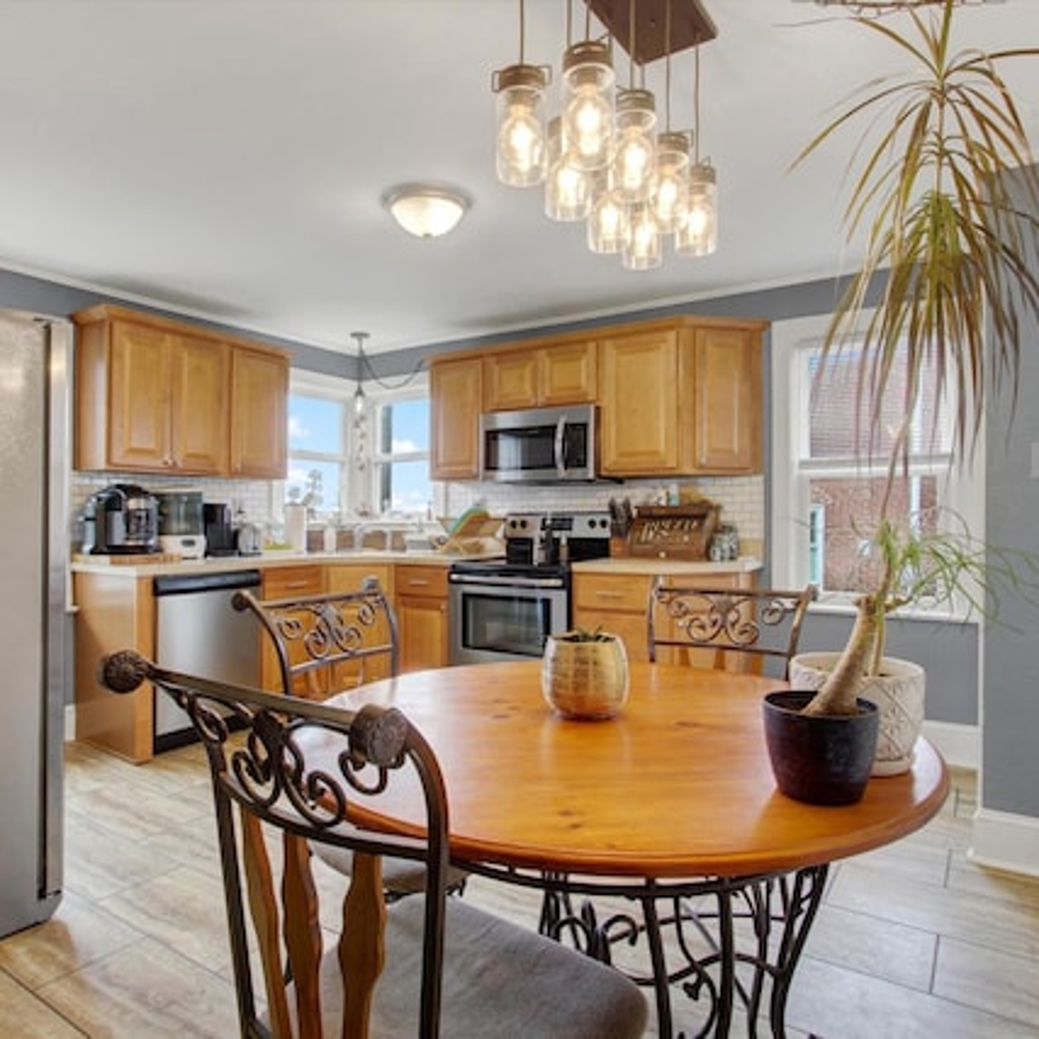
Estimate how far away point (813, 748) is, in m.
0.982
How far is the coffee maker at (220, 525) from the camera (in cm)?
443.8
